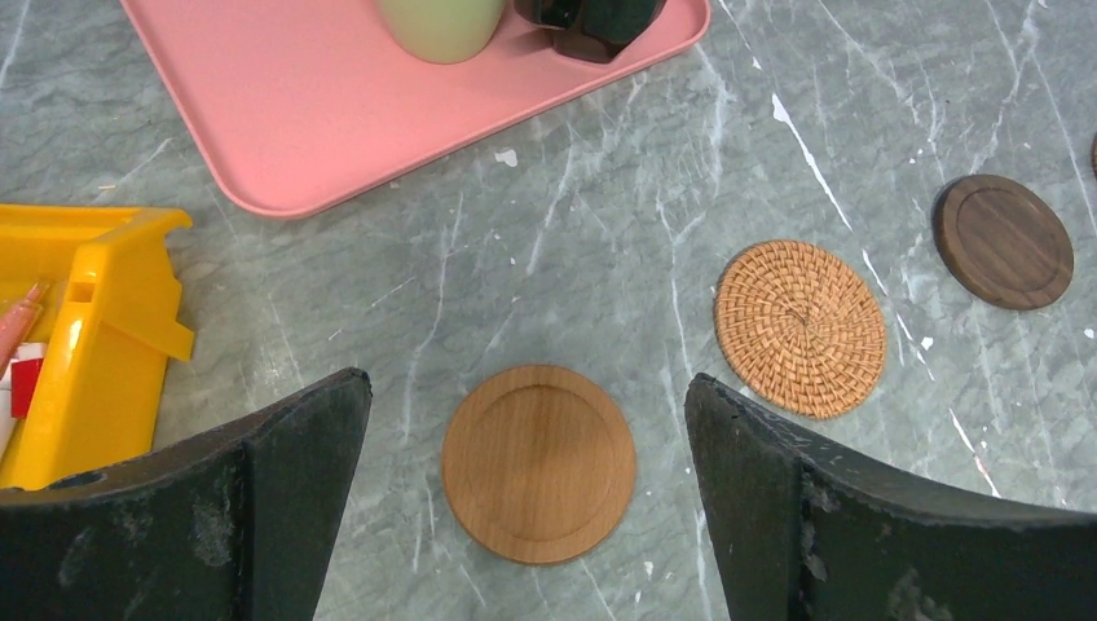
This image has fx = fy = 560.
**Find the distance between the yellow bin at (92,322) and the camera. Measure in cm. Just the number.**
18.1

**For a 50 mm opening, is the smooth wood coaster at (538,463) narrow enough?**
no

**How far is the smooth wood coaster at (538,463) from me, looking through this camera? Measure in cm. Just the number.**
25.8

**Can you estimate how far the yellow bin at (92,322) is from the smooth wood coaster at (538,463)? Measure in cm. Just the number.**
17.7

